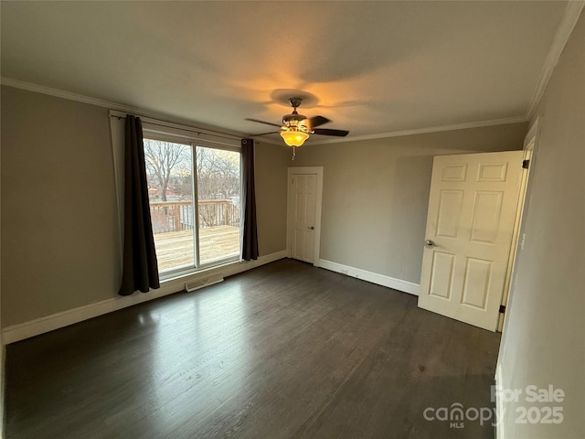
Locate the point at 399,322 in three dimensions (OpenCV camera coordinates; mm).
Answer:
(1285, 1230, 2848)

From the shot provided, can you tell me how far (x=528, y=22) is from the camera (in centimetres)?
117

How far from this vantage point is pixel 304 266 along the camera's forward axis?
15.5ft

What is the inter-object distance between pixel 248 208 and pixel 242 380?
2.68 metres

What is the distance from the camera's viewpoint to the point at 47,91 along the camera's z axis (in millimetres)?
2240

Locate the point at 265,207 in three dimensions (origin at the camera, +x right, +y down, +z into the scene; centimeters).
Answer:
(-53, -24, 464)

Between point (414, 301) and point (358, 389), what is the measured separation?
1.92 m

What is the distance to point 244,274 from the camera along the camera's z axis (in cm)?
423

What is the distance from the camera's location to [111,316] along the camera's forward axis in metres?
2.79

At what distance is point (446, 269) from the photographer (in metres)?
3.01

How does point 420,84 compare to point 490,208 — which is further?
point 490,208

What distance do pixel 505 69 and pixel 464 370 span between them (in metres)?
2.42

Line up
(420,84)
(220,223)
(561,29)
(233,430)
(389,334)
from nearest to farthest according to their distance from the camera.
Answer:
(561,29)
(233,430)
(420,84)
(389,334)
(220,223)

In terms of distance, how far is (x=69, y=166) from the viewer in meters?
2.46

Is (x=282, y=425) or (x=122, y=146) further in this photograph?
(x=122, y=146)

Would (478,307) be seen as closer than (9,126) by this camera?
No

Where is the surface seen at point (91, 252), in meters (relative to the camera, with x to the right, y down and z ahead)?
(-2.25, 0.37, 2.67)

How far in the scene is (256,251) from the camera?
434cm

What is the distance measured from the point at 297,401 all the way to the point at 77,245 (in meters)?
2.71

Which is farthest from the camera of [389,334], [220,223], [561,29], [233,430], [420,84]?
[220,223]

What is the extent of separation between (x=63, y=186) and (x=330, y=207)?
144 inches

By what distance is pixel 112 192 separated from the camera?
276 centimetres

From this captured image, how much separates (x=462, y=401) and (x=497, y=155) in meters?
2.41
